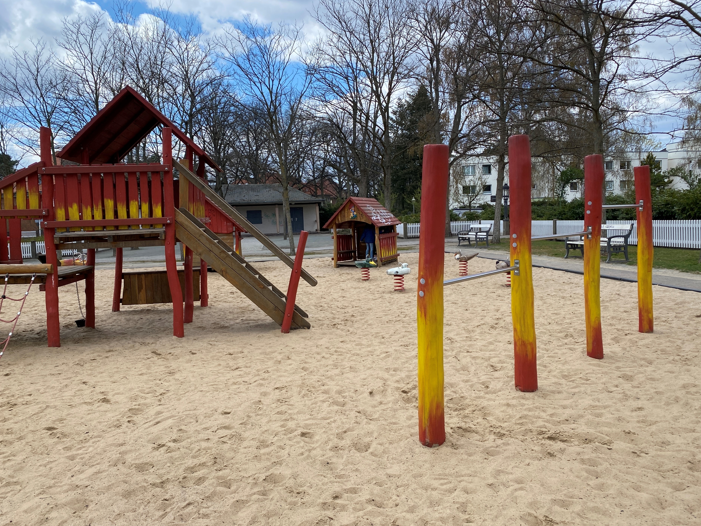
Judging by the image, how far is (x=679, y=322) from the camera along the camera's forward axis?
6798mm

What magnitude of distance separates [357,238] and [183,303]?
343 inches

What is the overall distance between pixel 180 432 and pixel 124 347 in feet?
11.0

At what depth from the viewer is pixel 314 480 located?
304 centimetres

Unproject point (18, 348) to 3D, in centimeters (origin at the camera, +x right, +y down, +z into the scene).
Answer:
(-442, 114, 661)

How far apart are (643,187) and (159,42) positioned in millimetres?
28796

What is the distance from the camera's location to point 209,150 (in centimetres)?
3903

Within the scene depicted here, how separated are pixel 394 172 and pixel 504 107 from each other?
24.4 m

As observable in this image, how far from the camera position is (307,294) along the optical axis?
11026 millimetres

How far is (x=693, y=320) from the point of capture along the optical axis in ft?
22.6

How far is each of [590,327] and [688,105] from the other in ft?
81.6

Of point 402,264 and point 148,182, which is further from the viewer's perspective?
point 402,264

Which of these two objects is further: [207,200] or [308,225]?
[308,225]

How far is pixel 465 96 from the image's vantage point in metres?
22.5

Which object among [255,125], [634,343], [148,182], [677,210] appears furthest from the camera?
[255,125]

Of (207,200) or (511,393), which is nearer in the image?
(511,393)

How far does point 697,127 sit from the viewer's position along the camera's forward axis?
32.0 meters

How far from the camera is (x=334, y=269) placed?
15967 millimetres

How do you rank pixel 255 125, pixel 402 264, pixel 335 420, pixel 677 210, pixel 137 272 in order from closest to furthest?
1. pixel 335 420
2. pixel 137 272
3. pixel 402 264
4. pixel 677 210
5. pixel 255 125

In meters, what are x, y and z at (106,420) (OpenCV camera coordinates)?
(-1.99, 1.29, 4.06)

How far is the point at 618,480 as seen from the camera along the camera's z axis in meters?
2.91

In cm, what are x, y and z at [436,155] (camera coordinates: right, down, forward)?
(58, -72, 328)

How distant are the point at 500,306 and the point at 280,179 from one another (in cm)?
1794
